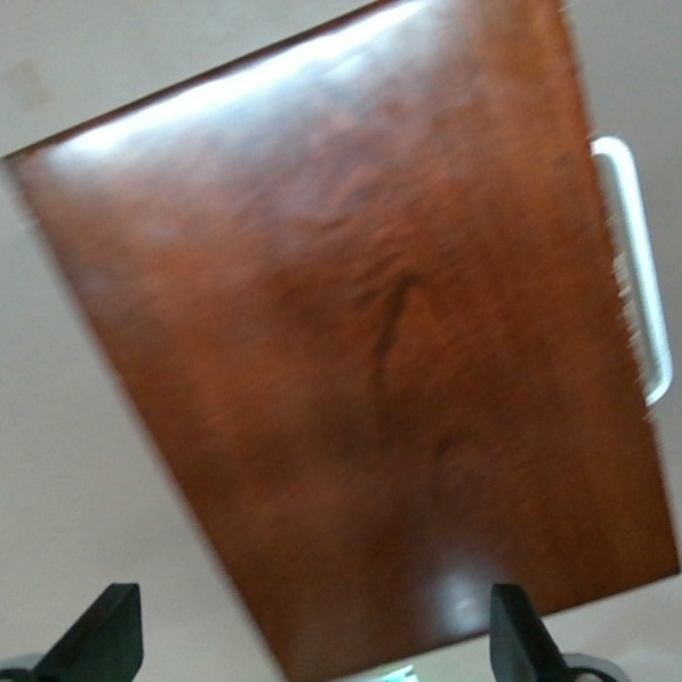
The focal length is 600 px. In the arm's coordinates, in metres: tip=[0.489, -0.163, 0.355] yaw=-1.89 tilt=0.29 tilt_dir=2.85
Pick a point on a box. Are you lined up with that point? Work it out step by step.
Box: pixel (365, 353)
Going straight down, the gripper lands at: (330, 388)
Gap right in the picture ≈ 0.018 m
Gap up in the picture ≈ 0.019 m
Picture right, in the arm's axes = (cos(yaw), sin(yaw)) = (cos(-1.89), sin(-1.89)) = (-0.314, -0.949)
Picture up, in the arm's axes = (-sin(yaw), cos(yaw)) = (0.949, -0.314)
Move = gap right × picture right + gap up × picture up = 0.018 × (-0.314, -0.949) + 0.019 × (0.949, -0.314) = (0.012, -0.023) m
Target = tip + move = (0.489, -0.163) + (0.012, -0.023) = (0.501, -0.186) m
Length of the move = √(0.012² + (-0.023)²) = 0.026 m
Lined up (within 0.02 m)? 0.026 ≥ 0.02, so no
